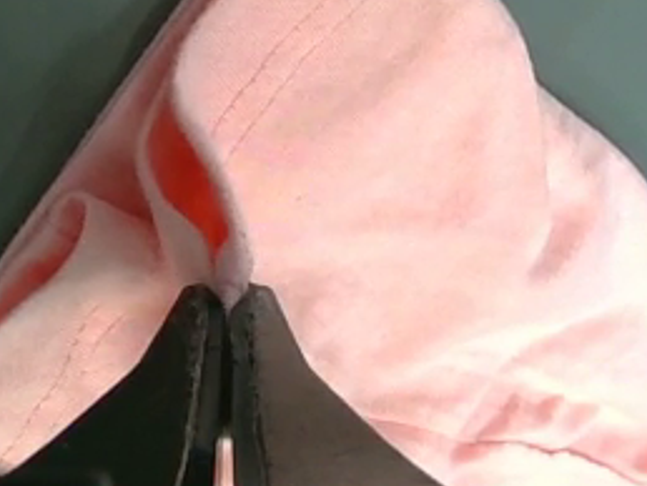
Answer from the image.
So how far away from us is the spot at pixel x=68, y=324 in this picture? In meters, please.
0.152 meters

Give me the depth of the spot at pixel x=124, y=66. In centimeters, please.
14.5 centimeters

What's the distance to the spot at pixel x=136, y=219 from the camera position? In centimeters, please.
15.1 centimeters

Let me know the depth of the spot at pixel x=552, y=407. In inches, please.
12.1 inches

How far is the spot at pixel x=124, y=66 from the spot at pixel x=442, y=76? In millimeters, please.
62 millimeters

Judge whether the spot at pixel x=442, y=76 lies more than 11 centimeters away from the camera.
yep

